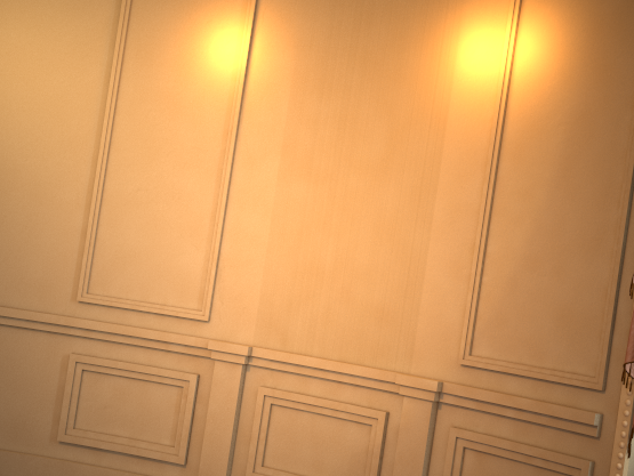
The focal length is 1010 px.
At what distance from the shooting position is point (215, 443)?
482cm

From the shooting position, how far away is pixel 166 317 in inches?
198

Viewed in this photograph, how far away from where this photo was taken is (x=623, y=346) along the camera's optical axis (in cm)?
372

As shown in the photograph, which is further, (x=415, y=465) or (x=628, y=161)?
(x=415, y=465)

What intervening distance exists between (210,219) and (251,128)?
19.3 inches

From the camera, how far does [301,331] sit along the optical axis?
4.76 meters

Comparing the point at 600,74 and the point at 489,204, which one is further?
the point at 489,204

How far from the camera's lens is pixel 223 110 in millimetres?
5042

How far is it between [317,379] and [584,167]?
1.57m

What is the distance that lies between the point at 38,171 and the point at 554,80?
2610 mm

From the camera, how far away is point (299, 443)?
4.69 meters

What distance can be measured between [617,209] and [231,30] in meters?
2.19

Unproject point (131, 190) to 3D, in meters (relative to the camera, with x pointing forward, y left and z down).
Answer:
(5.12, 0.93, -0.24)

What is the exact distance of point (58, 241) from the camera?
5.14 meters

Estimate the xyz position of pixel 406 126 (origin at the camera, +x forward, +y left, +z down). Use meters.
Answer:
(4.61, -0.40, -0.51)

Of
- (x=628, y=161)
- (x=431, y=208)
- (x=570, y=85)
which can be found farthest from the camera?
(x=431, y=208)

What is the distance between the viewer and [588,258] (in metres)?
3.91

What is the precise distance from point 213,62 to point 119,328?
1.40 metres

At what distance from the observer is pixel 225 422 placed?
4.81 m

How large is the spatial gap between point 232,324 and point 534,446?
1638 millimetres

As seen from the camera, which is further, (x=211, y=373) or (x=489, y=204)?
(x=211, y=373)

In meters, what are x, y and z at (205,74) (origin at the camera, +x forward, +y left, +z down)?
(5.09, 0.56, -0.81)

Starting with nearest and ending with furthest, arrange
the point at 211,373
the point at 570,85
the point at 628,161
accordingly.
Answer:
the point at 628,161
the point at 570,85
the point at 211,373
